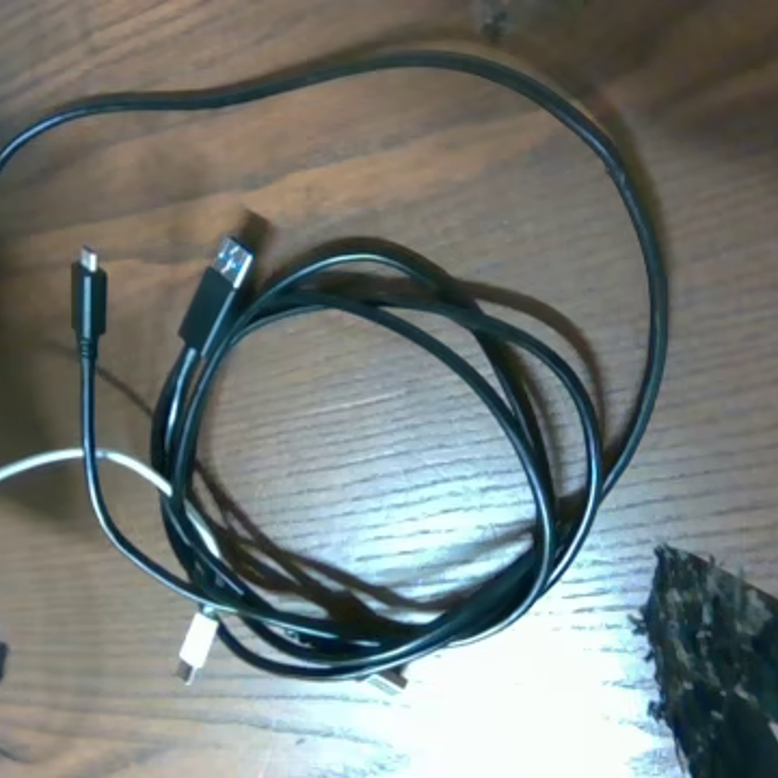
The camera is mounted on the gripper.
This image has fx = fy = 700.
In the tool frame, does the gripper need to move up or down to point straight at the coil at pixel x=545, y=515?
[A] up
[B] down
B
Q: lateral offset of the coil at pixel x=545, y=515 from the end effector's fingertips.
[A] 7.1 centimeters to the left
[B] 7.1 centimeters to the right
B
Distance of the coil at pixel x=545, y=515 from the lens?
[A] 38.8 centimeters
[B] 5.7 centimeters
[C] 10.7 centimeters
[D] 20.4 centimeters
D
